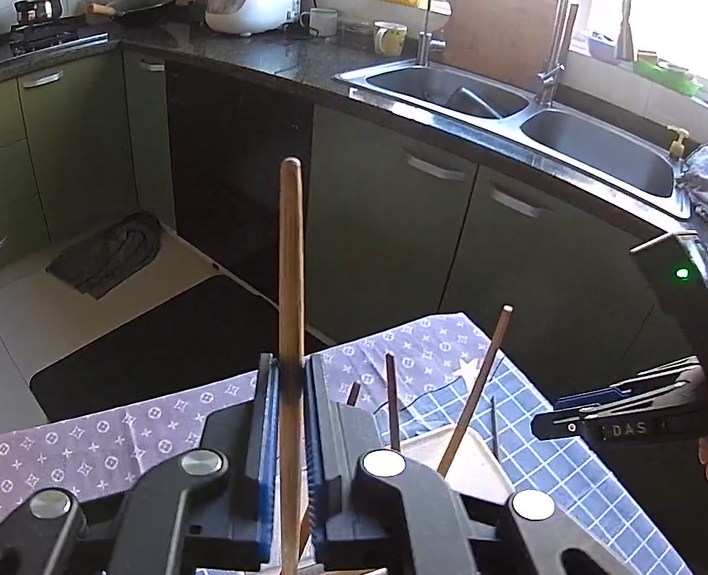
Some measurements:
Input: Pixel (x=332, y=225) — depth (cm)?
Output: 115.3 cm.
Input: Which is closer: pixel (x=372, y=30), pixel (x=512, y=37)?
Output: Pixel (x=512, y=37).
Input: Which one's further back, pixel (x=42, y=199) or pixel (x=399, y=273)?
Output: Pixel (x=42, y=199).
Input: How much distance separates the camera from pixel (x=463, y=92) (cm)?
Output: 105.8 cm.
